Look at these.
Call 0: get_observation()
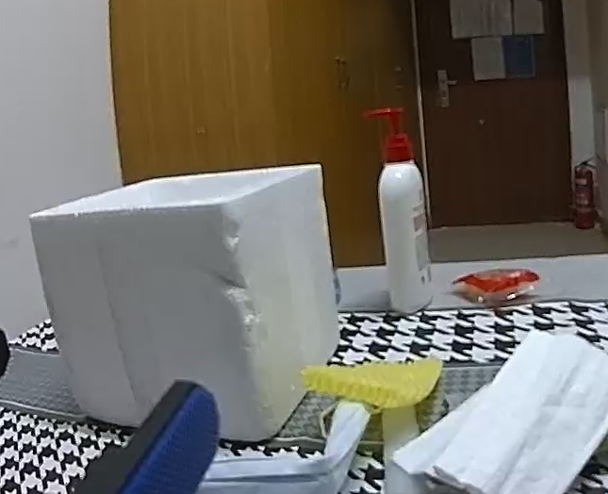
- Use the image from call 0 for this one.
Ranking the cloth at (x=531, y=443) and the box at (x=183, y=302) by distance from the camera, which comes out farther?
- The box.
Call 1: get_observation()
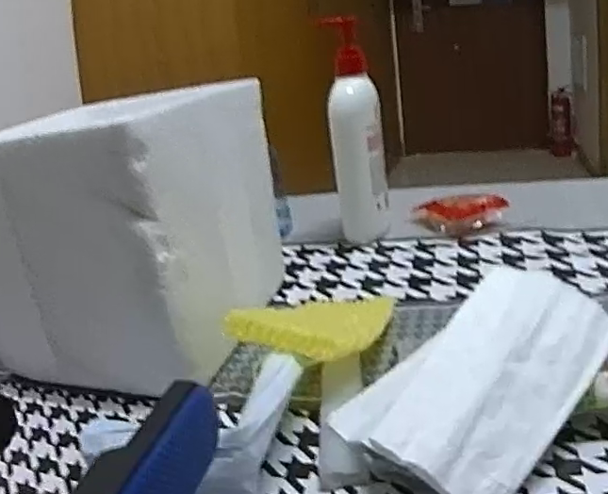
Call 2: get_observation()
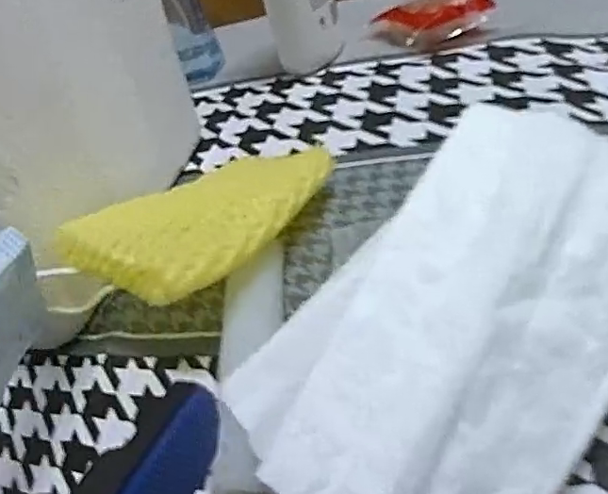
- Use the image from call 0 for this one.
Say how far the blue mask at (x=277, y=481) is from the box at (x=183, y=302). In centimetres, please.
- 13.4 centimeters.
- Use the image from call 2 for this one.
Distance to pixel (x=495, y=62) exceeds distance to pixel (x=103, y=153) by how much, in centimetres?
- 6.7 centimeters.
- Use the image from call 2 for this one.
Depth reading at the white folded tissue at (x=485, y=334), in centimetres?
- 11.8 centimeters.
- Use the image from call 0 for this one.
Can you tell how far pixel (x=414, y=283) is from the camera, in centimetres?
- 55.5 centimeters.
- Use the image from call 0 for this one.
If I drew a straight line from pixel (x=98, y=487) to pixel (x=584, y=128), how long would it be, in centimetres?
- 408.3 centimeters.
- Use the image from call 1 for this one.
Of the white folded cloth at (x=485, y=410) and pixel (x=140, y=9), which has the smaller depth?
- The white folded cloth at (x=485, y=410).
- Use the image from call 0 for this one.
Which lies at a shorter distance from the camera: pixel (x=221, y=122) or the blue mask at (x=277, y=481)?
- The blue mask at (x=277, y=481).
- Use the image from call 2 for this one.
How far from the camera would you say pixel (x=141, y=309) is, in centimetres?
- 23.8 centimeters.
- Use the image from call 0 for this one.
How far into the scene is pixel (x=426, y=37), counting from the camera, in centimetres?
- 380.9 centimeters.
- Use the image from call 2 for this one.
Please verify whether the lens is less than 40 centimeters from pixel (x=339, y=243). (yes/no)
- Yes.
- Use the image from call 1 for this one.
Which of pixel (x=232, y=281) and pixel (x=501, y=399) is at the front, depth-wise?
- Pixel (x=501, y=399).
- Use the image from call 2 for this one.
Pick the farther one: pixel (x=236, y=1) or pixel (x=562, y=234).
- Pixel (x=236, y=1).
